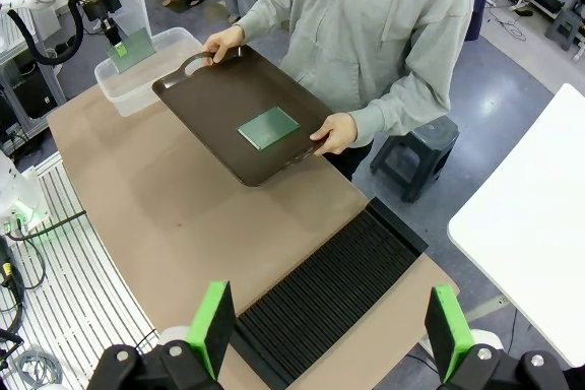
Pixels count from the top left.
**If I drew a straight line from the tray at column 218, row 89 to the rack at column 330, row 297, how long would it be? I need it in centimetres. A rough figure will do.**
About 55 centimetres.

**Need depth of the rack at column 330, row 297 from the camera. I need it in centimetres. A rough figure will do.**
Depth: 77 centimetres.

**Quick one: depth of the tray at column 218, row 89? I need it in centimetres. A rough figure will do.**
Roughly 83 centimetres.

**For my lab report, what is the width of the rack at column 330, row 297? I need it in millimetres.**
Somewhere near 179 millimetres.

